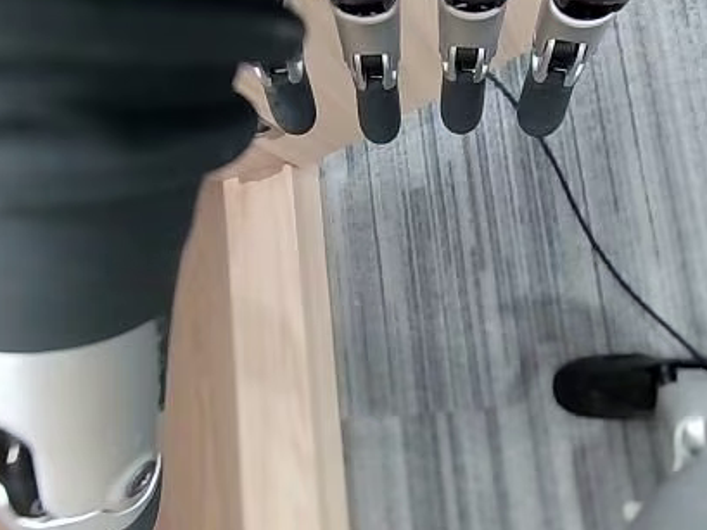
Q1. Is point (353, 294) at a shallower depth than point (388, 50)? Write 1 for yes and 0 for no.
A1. 0

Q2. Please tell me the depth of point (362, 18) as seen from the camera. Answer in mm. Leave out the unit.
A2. 142

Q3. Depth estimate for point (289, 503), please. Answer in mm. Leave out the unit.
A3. 641

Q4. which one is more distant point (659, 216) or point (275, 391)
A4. point (275, 391)

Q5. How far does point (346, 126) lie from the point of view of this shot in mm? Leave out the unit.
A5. 656

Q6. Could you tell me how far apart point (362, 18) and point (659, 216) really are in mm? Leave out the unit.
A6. 539

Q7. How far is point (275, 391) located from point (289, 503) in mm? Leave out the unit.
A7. 128

